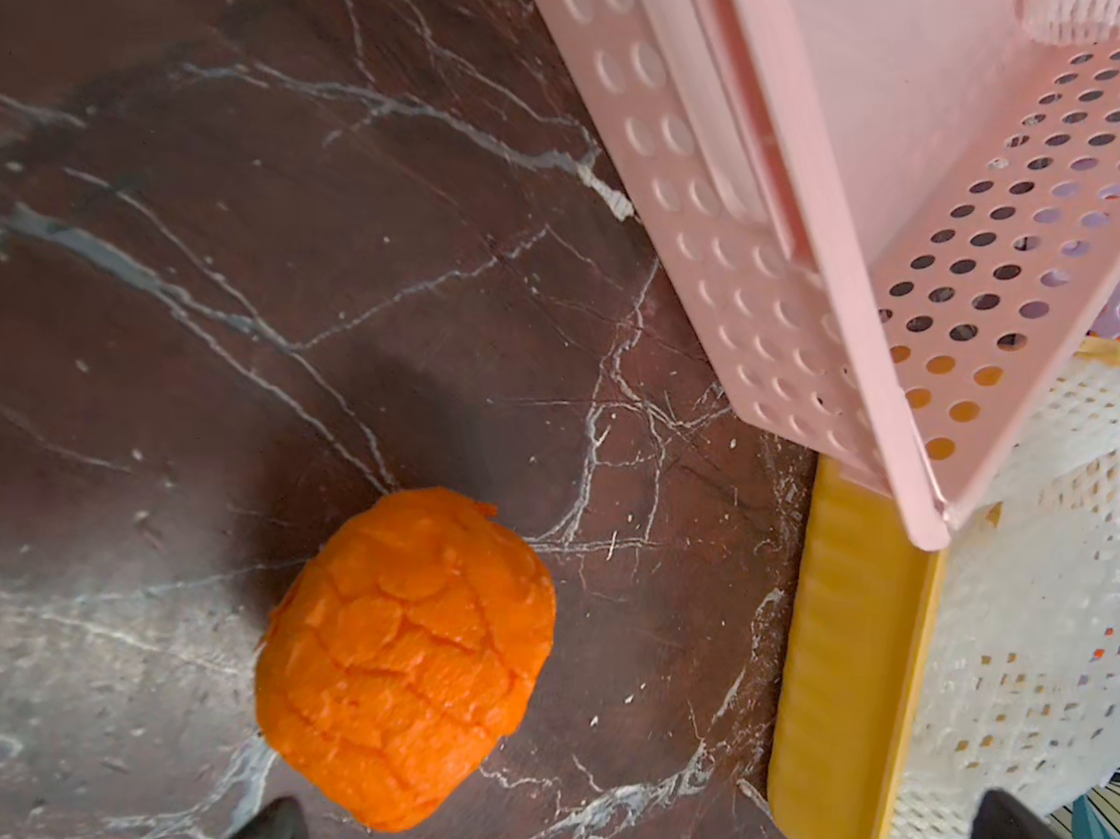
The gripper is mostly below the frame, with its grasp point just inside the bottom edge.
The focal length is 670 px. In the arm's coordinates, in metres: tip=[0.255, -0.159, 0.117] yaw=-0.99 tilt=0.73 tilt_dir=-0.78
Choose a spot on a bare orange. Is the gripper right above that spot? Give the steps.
Bare orange: pixel (408, 655)
Where the gripper would land: (481, 662)
Offset right in the image ≈ -0.012 m
Offset up in the image ≈ 0.004 m
Image right, in the arm's axes = (cos(yaw), sin(yaw)) = (cos(-0.99), sin(-0.99)) = (0.549, -0.836)
Image up, in the arm's axes = (-sin(yaw), cos(yaw)) = (0.836, 0.549)
Move = offset right · image right + offset up · image up = -0.012 · (0.549, -0.836) + 0.004 · (0.836, 0.549) = (-0.003, 0.012) m
Goal = tip + move = (0.255, -0.159) + (-0.003, 0.012) = (0.252, -0.147) m
Length of the move = √((-0.003)² + 0.012²) = 0.012 m
Lined up (within 0.02 m)? 0.012 < 0.02, so yes
